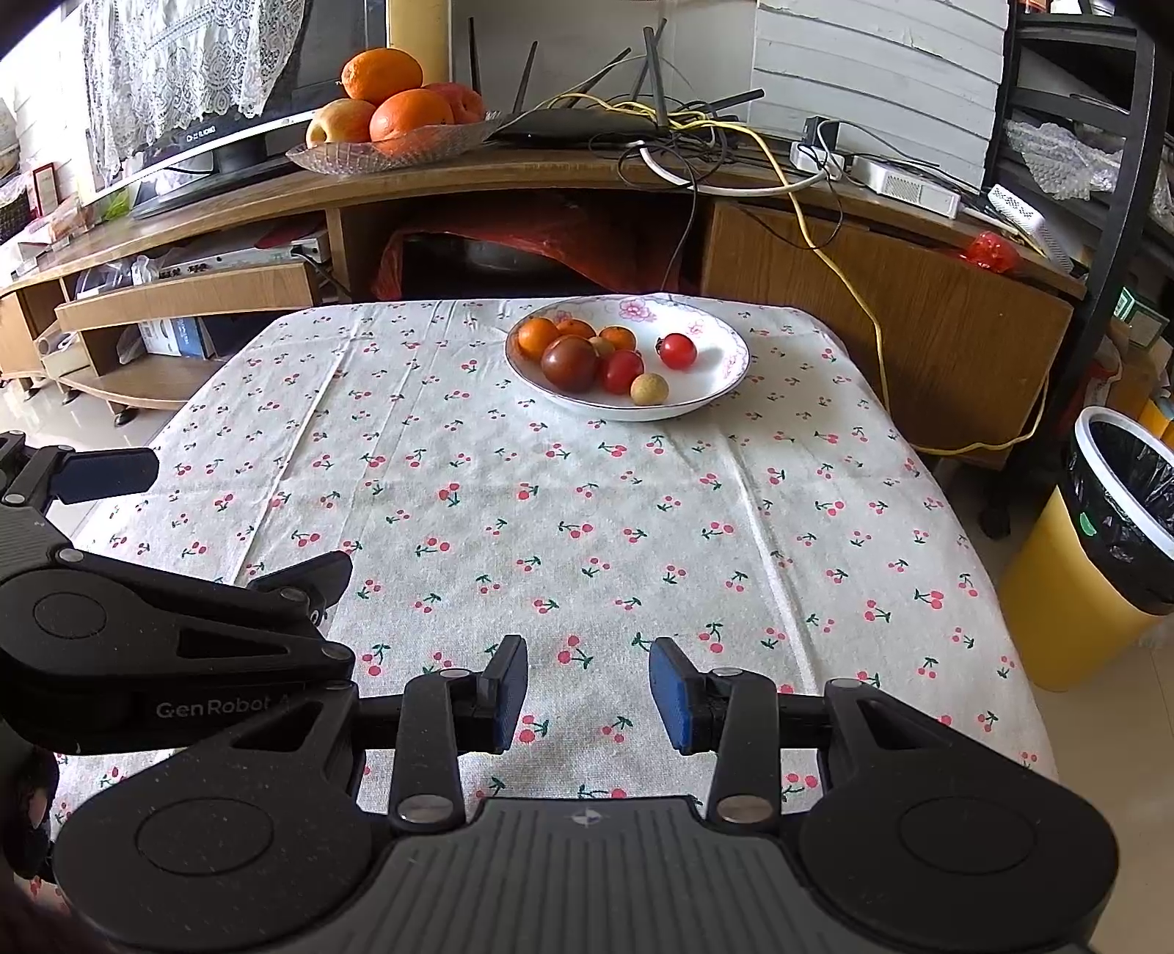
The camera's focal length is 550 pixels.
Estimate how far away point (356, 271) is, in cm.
54.2
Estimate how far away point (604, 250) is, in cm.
56.8
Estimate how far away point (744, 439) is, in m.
0.36
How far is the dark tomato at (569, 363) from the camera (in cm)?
38.6
